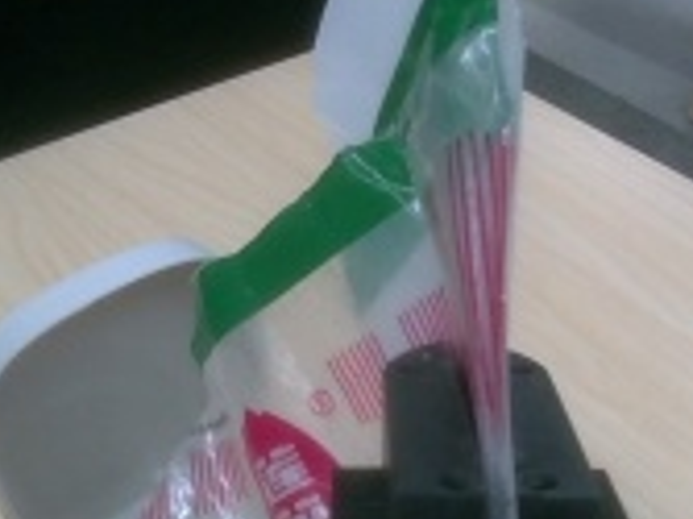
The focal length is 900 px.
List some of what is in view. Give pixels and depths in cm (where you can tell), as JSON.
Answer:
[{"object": "lid", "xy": [85, 404], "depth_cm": 20.2}, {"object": "bag", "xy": [491, 271]}]

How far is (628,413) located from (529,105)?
0.271m

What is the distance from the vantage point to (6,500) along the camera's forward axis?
19.6 centimetres

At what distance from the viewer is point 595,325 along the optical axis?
0.447 metres

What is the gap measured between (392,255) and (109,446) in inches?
4.57

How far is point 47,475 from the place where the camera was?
202 mm

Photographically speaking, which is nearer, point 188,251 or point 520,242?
point 188,251

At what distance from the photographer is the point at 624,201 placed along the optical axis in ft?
1.736

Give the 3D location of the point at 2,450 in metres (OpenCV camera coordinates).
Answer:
(-0.073, 0.040, 0.188)

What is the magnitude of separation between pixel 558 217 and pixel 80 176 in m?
0.277

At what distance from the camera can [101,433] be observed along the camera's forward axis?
0.209 m

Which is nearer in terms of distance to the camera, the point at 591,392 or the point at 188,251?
the point at 188,251

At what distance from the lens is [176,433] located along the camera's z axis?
23.0cm

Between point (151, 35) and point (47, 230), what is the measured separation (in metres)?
0.414

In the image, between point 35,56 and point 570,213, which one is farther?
point 35,56

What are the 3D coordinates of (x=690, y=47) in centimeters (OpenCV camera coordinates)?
(81.3, -49.4, 215.9)

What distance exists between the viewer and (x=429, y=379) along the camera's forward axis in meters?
0.104

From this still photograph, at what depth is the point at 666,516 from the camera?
35.9cm
